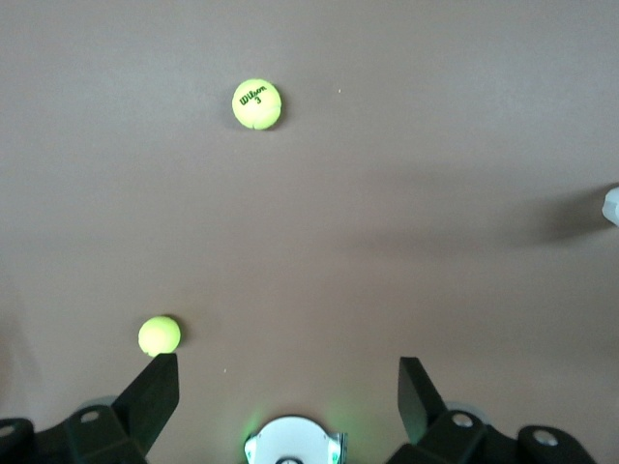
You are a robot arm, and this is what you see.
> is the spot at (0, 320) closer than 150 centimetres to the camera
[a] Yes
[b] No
a
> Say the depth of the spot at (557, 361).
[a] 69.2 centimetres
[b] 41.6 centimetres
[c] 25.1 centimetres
a
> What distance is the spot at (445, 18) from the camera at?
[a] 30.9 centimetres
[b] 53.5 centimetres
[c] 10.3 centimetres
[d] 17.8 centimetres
b
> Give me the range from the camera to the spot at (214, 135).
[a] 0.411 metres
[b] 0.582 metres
b
